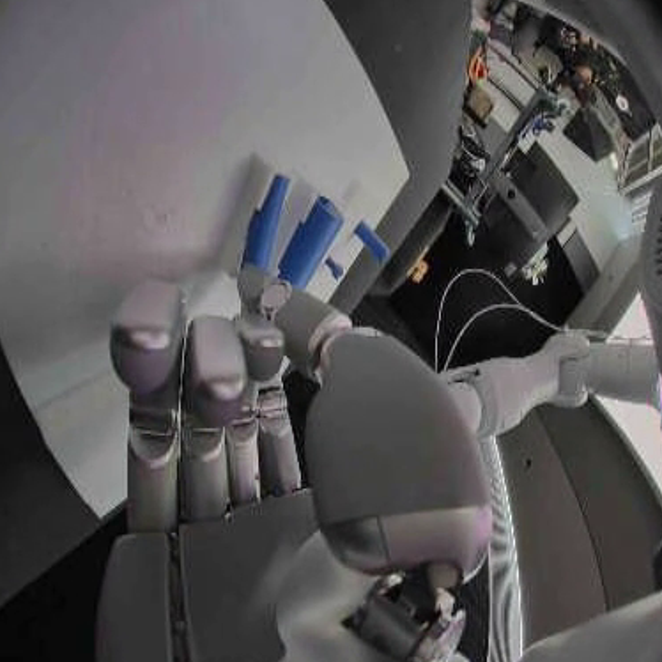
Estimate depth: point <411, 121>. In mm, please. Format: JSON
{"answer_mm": 206}
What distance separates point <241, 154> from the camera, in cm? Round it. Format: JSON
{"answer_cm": 9}
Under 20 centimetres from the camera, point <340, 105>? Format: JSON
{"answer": true}
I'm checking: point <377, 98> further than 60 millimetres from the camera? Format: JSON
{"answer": true}
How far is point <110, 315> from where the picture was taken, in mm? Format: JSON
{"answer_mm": 82}
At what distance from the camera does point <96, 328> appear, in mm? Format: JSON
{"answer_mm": 75}
